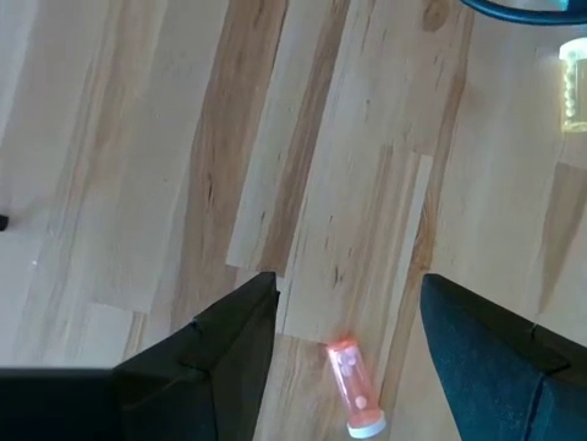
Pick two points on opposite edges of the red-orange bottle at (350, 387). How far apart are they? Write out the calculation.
Physical span ~ 2.4 cm
Opposite edges: (339, 390), (371, 382)
Span in pixels = sqrt((371 - 339)**2 + (390 - 382)**2) = 33 px
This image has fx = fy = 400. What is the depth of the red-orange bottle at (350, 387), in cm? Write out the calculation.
Depth = focal length * physical span / span in pixels = 400 * 2.4 / 33 = 29.1 cm
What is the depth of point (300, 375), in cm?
29.0
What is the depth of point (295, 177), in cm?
29.3
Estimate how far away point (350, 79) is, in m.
0.30
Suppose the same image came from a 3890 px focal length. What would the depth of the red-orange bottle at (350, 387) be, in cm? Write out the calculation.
Depth = focal length * physical span / span in pixels = 3890 * 2.4 / 33 = 282.9 cm
